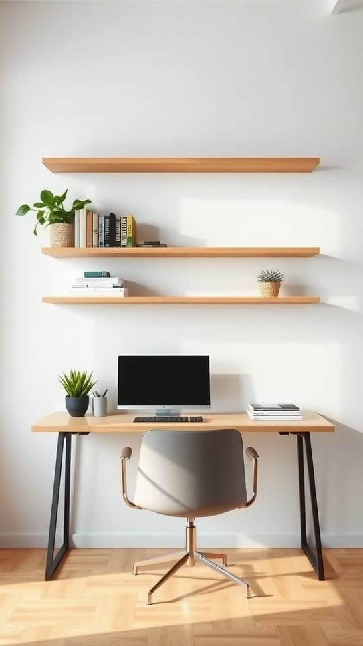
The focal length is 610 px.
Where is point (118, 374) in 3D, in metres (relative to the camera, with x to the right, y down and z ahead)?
(-0.34, 0.28, 3.32)

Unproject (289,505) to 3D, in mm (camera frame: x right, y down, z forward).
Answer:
(619, 1041, 3461)

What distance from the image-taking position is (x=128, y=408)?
328 cm

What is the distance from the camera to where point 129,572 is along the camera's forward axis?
3.06 metres

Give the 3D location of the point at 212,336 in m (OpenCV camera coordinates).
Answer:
(0.18, 0.08, 3.46)

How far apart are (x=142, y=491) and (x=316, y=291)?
1532 mm

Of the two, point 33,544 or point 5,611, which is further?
point 33,544

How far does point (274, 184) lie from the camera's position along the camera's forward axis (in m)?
3.47

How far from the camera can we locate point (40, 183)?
3475 millimetres

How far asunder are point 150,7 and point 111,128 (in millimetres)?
726

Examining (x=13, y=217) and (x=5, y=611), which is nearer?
(x=5, y=611)

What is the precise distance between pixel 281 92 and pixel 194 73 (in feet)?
1.67

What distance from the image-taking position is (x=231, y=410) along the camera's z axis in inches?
136

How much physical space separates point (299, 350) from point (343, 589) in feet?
4.12

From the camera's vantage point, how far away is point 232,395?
3.45 metres

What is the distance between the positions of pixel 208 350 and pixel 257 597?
1316 mm

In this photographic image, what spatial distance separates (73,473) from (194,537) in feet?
2.94

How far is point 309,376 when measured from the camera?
11.4 feet

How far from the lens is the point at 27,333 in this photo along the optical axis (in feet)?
11.4

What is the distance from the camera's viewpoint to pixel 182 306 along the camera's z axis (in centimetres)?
346

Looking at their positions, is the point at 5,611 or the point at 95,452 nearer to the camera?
the point at 5,611
